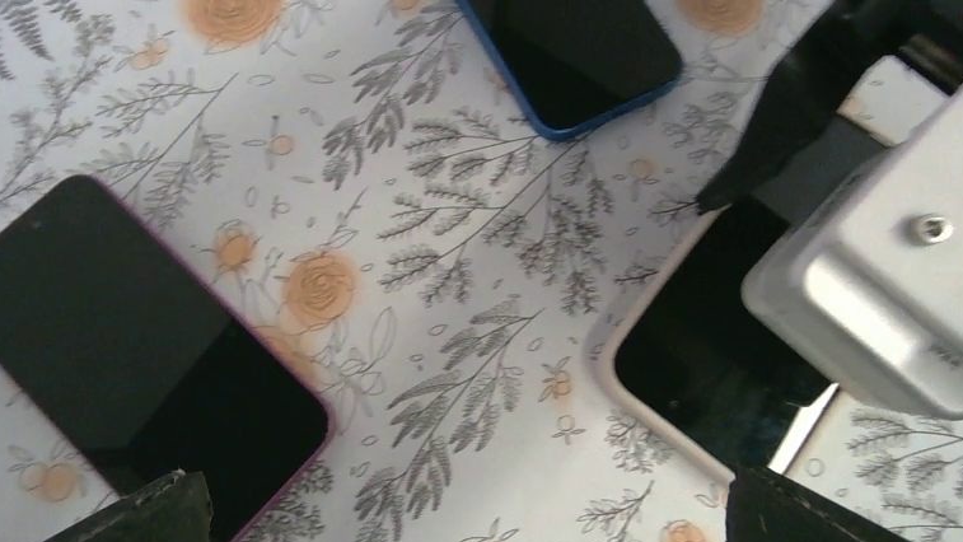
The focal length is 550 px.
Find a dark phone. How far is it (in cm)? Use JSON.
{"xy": [169, 395], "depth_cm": 19.5}
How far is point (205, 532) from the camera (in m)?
0.096
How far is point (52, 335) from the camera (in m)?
0.200
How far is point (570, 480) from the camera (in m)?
0.195
